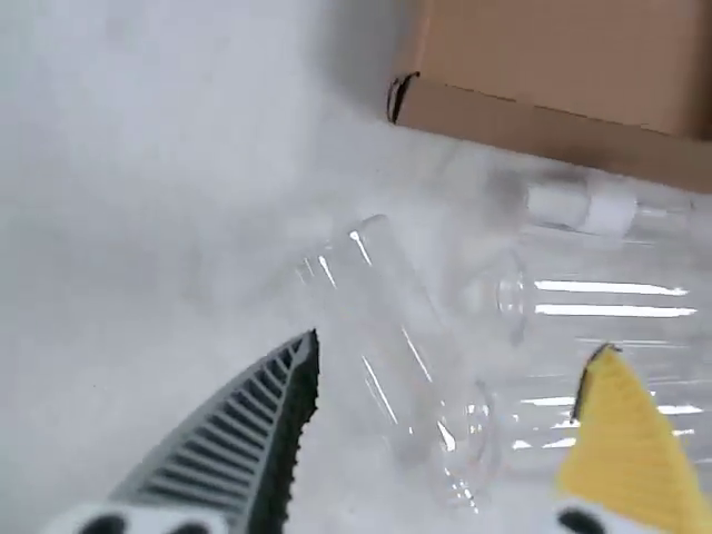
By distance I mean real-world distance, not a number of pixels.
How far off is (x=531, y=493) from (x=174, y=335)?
0.535 ft

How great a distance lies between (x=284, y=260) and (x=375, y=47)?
4.11 inches

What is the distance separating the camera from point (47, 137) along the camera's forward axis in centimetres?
22.0

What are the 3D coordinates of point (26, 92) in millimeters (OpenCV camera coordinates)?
(-146, -78, 222)

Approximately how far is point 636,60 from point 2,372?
1.016 ft

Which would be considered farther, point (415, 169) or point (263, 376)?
point (415, 169)

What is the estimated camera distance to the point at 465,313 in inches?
8.51

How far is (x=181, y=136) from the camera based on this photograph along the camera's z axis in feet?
0.731

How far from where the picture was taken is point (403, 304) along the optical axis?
0.216 meters

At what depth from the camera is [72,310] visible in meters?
0.212

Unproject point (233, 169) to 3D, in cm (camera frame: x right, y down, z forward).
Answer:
(-5.5, -4.4, 22.1)

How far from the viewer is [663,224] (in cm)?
21.8

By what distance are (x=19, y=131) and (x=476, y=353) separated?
221mm

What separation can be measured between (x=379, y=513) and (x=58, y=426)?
0.137 metres

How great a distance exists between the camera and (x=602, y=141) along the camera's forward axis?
0.195 metres

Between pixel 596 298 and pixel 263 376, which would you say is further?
pixel 596 298

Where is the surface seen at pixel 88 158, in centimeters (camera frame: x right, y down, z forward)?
(-11.7, -4.8, 22.0)

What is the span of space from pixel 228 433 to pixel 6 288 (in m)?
0.173

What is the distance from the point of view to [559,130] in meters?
0.194

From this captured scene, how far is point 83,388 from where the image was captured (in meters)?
0.210
